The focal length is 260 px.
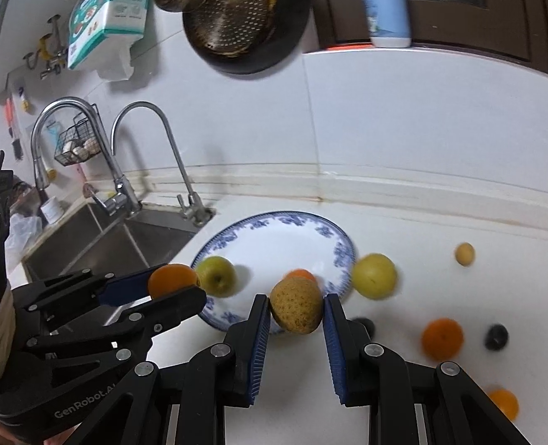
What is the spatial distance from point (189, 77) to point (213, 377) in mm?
501

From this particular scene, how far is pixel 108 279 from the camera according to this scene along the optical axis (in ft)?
0.47

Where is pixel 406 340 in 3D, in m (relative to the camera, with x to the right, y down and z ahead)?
(0.126, 0.114, 0.205)

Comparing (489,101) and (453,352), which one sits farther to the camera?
(489,101)

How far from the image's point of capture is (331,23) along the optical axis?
1.042ft

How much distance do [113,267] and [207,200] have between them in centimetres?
24.7

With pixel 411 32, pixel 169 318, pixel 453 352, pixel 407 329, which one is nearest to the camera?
pixel 169 318

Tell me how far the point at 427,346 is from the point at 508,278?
0.17 metres

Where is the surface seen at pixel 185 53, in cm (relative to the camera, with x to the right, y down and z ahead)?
(-17.1, -31.6, 38.7)

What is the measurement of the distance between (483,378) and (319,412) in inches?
6.17

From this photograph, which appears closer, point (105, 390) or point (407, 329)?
point (105, 390)

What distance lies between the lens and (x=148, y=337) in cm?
10.4

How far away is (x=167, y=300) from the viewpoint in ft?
0.42

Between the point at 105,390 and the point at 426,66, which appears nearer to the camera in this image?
the point at 105,390

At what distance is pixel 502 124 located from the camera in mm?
230

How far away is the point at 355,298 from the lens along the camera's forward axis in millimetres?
262

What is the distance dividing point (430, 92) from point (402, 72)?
0.152 feet

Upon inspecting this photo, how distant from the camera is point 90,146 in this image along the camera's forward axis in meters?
0.62

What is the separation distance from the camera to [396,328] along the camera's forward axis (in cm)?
21.9

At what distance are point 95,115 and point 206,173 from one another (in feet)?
1.09

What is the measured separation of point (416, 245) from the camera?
0.997 ft

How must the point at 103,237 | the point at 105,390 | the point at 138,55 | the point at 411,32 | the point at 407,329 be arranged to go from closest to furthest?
the point at 105,390 → the point at 407,329 → the point at 411,32 → the point at 138,55 → the point at 103,237

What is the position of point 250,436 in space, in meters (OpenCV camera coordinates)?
(-0.025, 0.180, 0.162)
